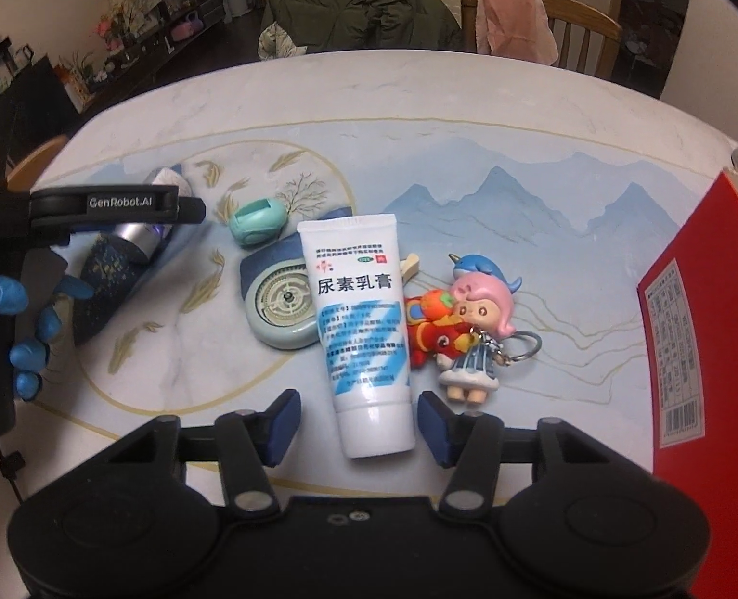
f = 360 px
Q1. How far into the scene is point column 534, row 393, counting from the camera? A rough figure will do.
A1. 166 millimetres

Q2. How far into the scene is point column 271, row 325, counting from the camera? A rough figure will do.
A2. 183 millimetres

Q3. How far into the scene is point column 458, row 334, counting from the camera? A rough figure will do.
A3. 152 millimetres

